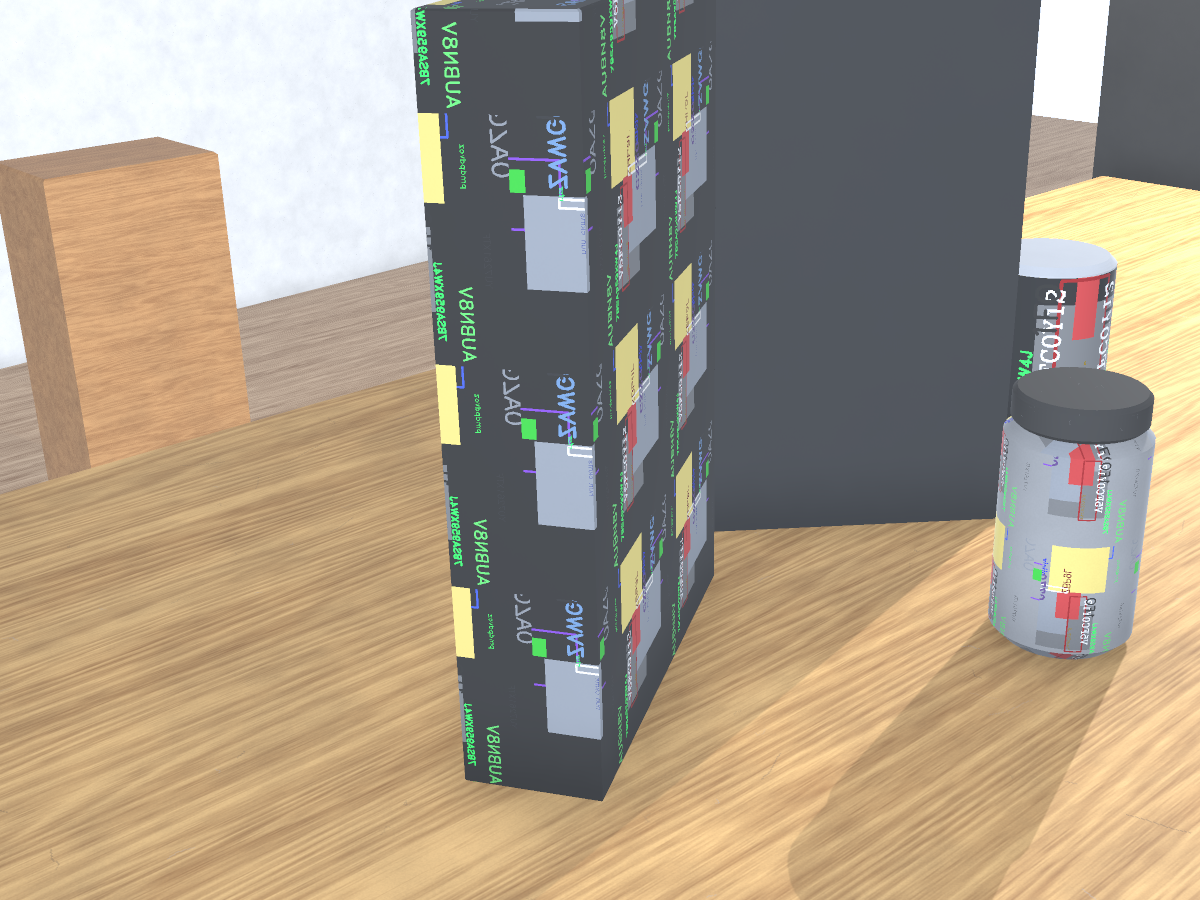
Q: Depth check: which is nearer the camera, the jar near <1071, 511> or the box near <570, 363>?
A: The nearer to the camera, of the jar near <1071, 511> and the box near <570, 363>, is the box.
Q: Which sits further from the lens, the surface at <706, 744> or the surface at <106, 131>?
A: Of the surface at <106, 131> and the surface at <706, 744>, the one farther from the camera is the surface at <106, 131>.
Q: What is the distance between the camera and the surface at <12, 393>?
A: Along the camera's viewing axis, the surface at <12, 393> is 310.4 cm out.
